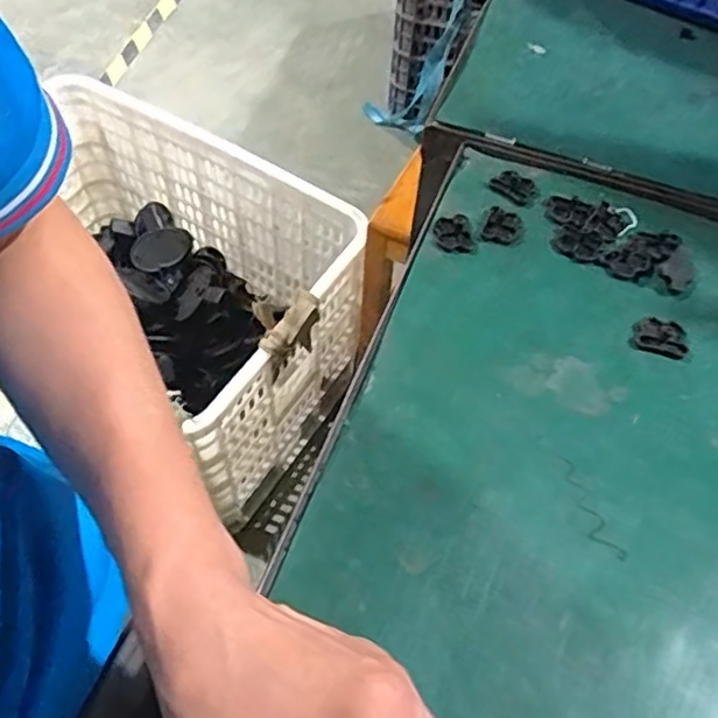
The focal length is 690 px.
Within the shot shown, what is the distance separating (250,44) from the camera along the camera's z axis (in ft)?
6.098

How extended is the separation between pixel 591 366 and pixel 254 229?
808 millimetres

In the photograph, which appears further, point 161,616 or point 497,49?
point 497,49

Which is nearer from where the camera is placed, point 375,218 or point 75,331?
point 75,331

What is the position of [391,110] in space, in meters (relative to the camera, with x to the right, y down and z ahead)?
(0.076, -0.593, 1.647)

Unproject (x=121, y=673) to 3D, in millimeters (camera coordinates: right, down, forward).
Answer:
(-126, 167, 367)

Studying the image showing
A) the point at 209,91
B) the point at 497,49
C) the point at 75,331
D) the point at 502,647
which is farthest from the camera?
the point at 209,91

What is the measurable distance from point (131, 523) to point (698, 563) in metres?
0.285

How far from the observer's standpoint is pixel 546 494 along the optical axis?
0.377 metres

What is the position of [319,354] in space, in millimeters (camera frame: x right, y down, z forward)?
(-59, -6, 1042)

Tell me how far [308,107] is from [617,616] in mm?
1465

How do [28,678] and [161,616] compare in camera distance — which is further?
[28,678]

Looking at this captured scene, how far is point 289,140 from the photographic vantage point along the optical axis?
160.6cm

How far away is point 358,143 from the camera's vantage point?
65.90 inches

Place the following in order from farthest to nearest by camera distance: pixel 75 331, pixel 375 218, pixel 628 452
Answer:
pixel 375 218
pixel 628 452
pixel 75 331

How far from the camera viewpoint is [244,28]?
73.43 inches

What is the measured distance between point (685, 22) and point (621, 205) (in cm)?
26.2

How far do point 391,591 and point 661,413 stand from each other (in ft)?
0.637

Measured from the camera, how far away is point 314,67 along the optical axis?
5.988 ft

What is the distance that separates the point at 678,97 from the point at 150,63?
171.1cm

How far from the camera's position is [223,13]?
1870 millimetres

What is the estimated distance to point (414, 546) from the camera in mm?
361

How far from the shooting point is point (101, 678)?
1.195ft
